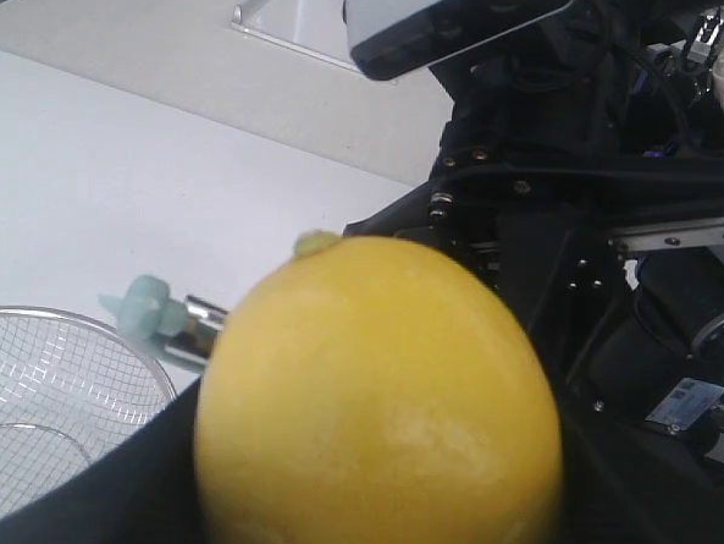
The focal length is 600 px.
camera depth of the lemon at (377, 405): 8 cm
the spot at (38, 521) / the spot at (418, 377) distance: 5 cm
shallower of the spot at (53, 440) and the spot at (387, 306): the spot at (387, 306)
depth to the spot at (38, 521): 7 cm
camera proximity the spot at (266, 379) vs the spot at (376, 130): the spot at (266, 379)
depth at the spot at (418, 377): 8 cm
the lemon at (377, 405) distance from the spot at (53, 440): 36 cm
